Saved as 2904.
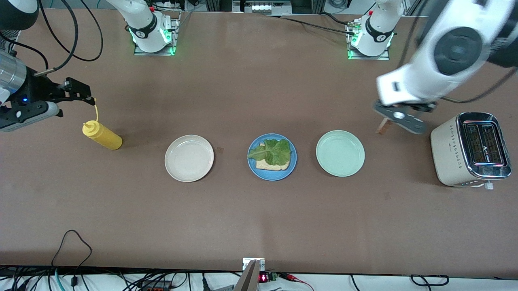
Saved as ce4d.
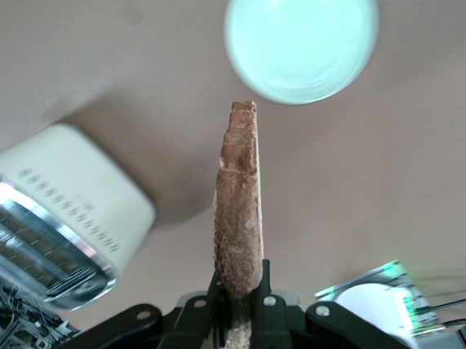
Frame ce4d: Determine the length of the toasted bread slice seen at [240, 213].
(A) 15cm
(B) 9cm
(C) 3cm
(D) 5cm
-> B
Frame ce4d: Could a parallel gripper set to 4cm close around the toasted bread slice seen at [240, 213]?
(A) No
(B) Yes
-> B
